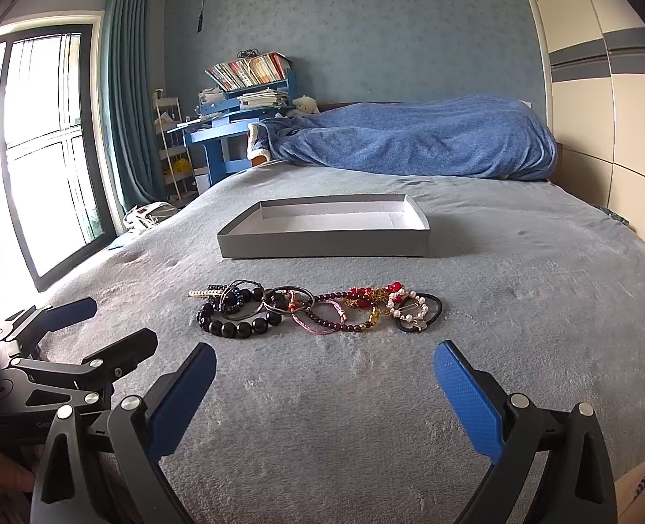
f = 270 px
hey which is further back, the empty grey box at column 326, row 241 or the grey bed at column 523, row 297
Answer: the empty grey box
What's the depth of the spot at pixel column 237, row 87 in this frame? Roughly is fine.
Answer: 1607 millimetres
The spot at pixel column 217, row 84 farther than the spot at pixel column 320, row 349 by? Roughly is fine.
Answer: 1423 millimetres
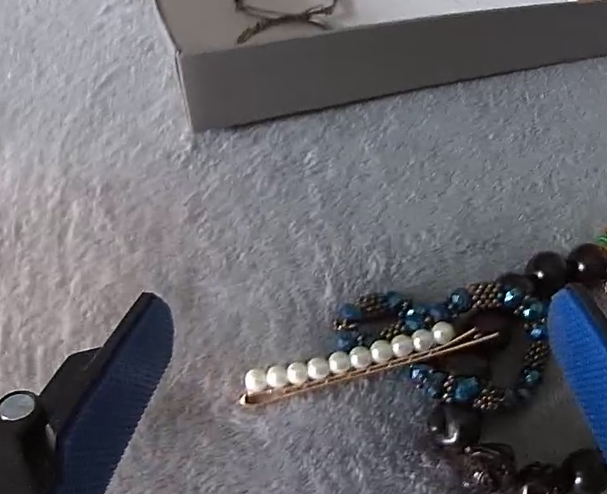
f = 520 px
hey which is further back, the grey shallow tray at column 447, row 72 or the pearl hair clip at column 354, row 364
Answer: the grey shallow tray
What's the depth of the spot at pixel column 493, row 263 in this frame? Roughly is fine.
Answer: 158 millimetres
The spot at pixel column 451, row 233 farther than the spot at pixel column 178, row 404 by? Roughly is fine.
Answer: 31 millimetres
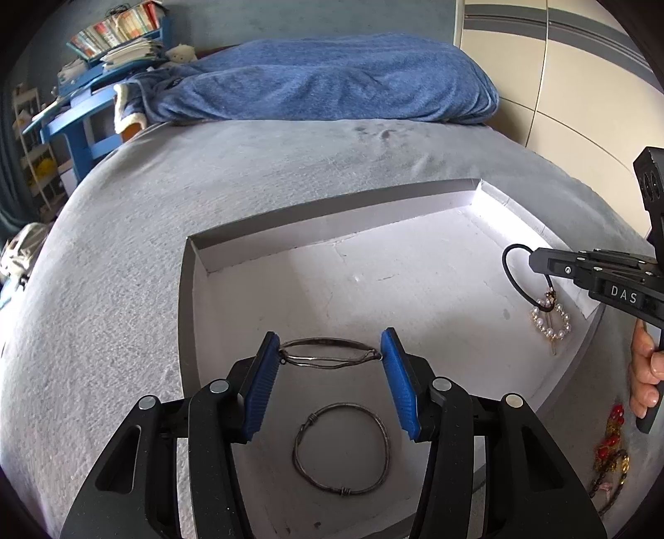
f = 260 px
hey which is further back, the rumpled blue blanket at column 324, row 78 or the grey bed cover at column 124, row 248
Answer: the rumpled blue blanket
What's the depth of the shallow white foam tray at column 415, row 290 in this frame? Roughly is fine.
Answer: 172 millimetres
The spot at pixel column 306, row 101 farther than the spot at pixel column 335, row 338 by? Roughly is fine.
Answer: 510 millimetres
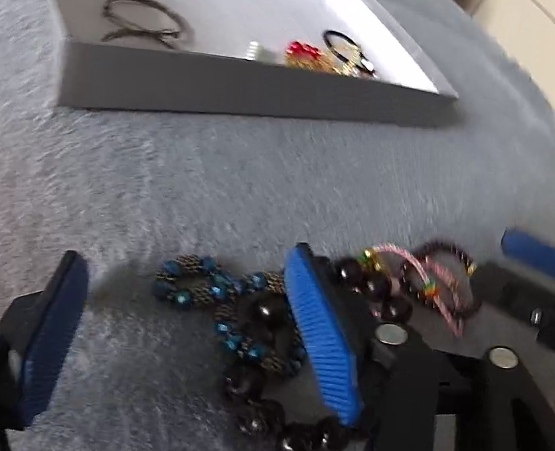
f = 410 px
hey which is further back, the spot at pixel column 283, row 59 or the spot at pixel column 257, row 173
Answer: the spot at pixel column 283, row 59
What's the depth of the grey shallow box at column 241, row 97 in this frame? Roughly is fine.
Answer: 192 millimetres
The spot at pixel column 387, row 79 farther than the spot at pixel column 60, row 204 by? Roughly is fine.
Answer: 198 millimetres
